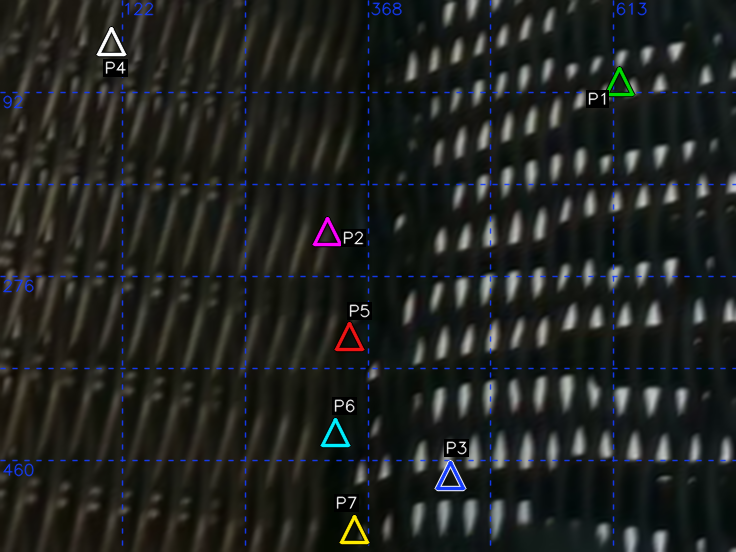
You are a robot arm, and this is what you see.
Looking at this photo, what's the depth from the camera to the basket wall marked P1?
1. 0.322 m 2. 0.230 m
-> 2. 0.230 m
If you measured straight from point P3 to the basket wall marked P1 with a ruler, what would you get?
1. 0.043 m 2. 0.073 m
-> 2. 0.073 m
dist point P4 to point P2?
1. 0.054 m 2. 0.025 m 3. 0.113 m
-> 1. 0.054 m
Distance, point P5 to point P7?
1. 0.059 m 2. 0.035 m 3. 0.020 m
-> 2. 0.035 m
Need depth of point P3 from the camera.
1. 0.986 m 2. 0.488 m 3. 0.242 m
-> 3. 0.242 m
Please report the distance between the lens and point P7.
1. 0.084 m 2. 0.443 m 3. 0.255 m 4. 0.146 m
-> 3. 0.255 m
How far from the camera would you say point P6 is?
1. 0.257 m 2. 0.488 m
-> 1. 0.257 m
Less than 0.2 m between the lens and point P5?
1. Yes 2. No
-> 2. No
